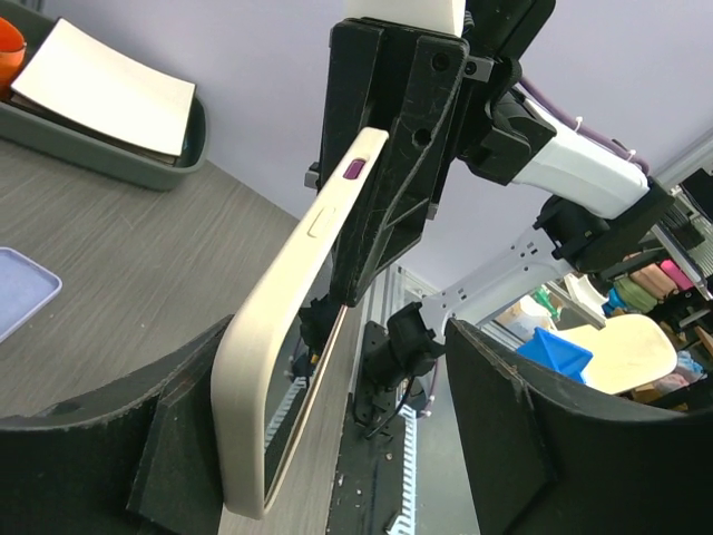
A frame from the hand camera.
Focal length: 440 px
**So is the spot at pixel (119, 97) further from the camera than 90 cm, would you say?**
no

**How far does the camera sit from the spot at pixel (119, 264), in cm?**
54.8 cm.

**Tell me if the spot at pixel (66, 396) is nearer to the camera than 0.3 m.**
no

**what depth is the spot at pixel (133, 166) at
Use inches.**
Approximately 23.9 in.

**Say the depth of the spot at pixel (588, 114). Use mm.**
Its depth is about 717 mm.

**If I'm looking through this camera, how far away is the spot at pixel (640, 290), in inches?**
Looks like 158.2 in.

